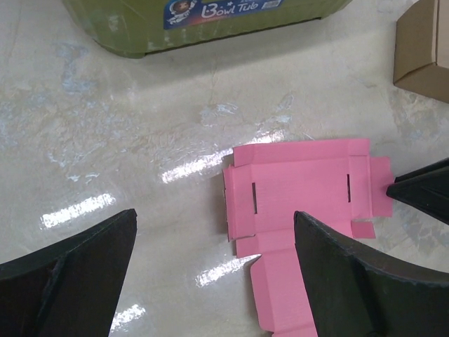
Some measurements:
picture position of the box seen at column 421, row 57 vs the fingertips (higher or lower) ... higher
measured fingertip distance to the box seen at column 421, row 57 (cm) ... 34.9
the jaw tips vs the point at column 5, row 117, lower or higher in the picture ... lower
